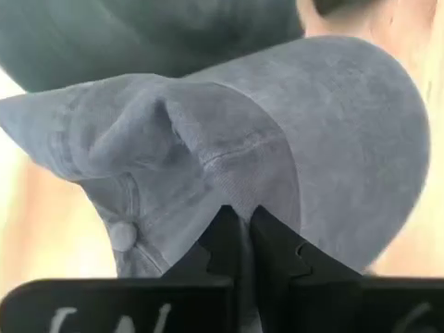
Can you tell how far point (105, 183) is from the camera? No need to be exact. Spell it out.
fourteen centimetres
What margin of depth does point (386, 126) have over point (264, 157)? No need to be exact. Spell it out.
three centimetres
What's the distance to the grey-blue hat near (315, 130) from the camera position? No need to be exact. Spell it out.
thirteen centimetres
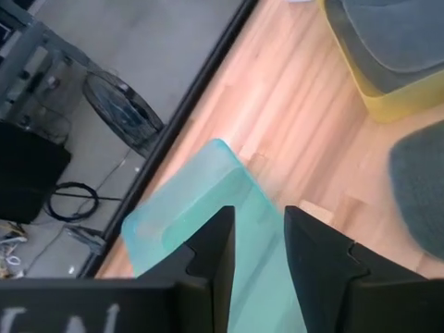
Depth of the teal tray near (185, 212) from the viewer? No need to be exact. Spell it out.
forty-five centimetres
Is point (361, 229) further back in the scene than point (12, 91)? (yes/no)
no
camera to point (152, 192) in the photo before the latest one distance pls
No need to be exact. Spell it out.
thirteen centimetres
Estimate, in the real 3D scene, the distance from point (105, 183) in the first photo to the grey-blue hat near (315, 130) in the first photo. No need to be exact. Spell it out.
ten centimetres
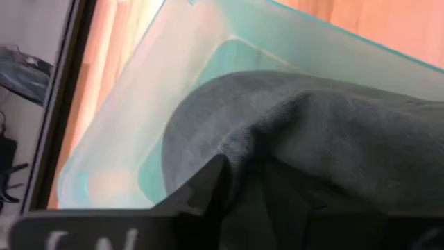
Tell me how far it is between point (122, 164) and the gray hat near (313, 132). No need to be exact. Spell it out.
twenty centimetres
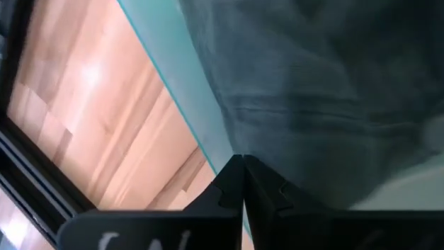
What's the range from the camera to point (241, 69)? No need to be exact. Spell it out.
sixteen centimetres
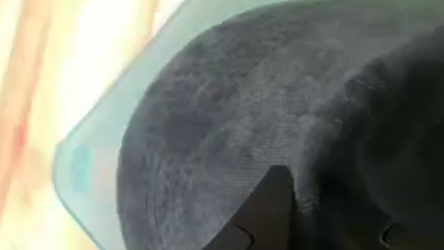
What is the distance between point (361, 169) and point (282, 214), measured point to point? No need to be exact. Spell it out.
three centimetres
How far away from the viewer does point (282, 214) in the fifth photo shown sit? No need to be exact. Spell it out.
eight centimetres
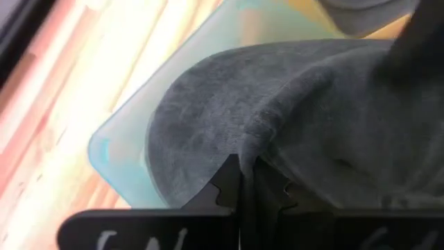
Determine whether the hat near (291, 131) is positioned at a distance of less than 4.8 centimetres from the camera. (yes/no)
no
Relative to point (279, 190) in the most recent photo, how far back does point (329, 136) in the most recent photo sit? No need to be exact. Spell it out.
six centimetres
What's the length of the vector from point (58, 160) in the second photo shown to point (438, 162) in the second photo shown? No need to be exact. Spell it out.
two hundred forty-five centimetres
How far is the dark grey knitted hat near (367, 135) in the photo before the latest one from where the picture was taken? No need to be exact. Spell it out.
ten centimetres
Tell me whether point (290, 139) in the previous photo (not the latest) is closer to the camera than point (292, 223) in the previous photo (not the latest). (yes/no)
no
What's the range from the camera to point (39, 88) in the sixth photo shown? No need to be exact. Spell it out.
twenty-four centimetres
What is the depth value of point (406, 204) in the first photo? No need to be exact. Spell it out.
fifteen centimetres
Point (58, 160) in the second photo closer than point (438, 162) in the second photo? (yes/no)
no
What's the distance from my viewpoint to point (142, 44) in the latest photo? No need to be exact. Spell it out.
twenty-four centimetres
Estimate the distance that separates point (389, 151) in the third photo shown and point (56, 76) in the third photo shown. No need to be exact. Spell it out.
thirty-three centimetres
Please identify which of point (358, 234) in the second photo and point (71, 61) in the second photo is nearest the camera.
point (358, 234) in the second photo
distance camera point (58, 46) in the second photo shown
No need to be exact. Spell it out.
two hundred sixty-four centimetres
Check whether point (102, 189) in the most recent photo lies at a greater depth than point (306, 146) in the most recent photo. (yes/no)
yes
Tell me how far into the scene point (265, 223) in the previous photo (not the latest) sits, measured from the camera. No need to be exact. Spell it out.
eight centimetres
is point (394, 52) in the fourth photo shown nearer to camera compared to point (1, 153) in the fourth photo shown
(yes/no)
yes
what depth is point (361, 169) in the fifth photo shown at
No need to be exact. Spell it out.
ten centimetres
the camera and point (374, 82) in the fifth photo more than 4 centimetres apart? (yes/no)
yes
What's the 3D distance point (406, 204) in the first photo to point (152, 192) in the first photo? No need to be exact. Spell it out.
twelve centimetres
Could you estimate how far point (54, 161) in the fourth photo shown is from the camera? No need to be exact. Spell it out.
twenty-seven centimetres
